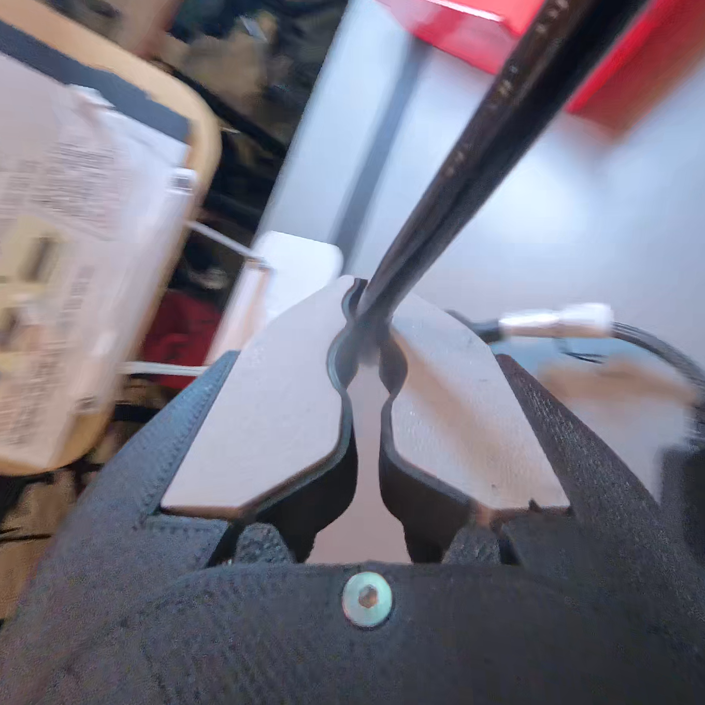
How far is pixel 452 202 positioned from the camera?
58mm

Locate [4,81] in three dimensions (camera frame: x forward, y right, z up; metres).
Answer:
(0.291, -0.246, 0.196)

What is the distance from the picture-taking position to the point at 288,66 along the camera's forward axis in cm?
215.9

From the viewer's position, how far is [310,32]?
2085 millimetres

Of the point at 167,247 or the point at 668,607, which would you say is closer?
the point at 668,607

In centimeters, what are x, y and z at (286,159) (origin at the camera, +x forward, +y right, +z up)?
(198.2, -31.4, 96.8)

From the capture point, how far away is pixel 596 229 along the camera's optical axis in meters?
0.256

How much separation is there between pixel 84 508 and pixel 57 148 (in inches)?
13.78

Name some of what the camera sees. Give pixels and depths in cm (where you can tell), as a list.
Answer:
- grey table (680, 247): 22.3 cm
- white block (298, 269): 46.7 cm
- power cord (541, 86)

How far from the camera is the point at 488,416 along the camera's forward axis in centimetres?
8.0

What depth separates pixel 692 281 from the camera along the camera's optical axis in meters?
0.216

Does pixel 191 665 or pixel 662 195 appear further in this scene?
pixel 662 195

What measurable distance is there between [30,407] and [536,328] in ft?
1.234

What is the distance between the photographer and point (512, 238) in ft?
0.973

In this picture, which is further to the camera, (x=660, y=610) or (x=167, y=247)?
(x=167, y=247)

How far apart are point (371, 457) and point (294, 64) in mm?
2416

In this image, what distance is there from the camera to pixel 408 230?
0.233ft

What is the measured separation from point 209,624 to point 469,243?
1.033ft
